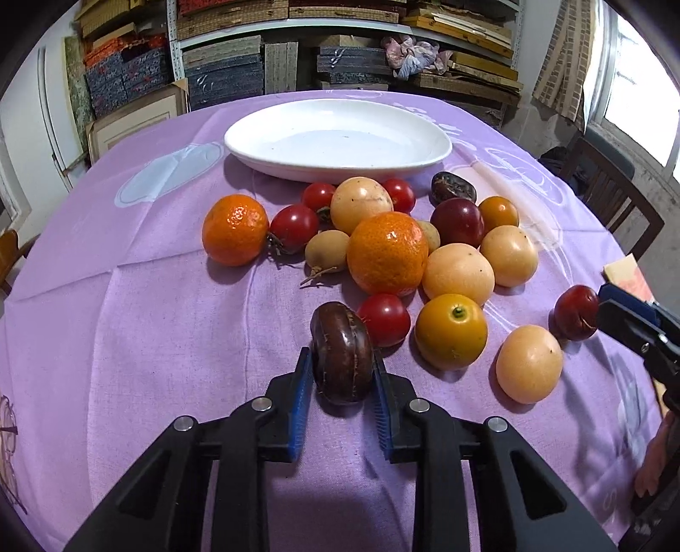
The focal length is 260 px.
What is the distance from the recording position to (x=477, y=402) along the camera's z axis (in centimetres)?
11.7

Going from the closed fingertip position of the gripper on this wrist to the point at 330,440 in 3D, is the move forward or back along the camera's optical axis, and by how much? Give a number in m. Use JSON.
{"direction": "back", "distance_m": 0.025}

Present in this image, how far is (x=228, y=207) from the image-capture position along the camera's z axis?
0.469ft

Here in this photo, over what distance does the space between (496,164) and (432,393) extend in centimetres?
35.0

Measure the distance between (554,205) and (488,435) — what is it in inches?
13.96

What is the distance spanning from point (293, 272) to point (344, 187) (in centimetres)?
6.3

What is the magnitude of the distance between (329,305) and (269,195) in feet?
0.498

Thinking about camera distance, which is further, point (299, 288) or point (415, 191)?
point (415, 191)

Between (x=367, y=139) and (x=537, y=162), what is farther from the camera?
(x=537, y=162)

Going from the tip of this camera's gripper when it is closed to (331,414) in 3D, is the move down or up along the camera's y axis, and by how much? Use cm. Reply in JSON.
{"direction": "down", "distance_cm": 2.4}

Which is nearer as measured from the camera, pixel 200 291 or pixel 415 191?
pixel 200 291

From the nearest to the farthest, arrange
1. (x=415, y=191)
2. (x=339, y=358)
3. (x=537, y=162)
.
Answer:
(x=339, y=358)
(x=415, y=191)
(x=537, y=162)

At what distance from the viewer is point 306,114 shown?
1.046 feet

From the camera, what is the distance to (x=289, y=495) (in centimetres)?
8.8

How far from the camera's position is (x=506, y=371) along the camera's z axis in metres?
0.113

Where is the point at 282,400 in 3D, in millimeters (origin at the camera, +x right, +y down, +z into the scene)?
(-21, 39, 85)

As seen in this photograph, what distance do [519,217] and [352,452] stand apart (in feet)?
0.871

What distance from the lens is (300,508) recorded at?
0.276 feet

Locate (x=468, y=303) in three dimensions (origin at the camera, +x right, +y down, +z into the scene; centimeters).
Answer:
(5.9, 0.6, 11.2)

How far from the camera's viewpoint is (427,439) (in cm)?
6.4

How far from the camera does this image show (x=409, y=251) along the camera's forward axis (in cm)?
12.7

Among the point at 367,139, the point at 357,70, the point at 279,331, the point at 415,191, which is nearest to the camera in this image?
the point at 279,331

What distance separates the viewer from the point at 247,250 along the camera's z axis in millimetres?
149

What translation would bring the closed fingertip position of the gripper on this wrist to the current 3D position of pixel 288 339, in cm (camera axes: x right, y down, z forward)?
(-2.8, -0.8, 0.6)

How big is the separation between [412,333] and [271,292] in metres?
0.086

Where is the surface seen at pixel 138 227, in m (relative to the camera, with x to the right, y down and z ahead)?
(-0.201, -0.061, 0.196)

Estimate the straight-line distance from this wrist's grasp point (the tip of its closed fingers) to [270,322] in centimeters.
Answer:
4.5
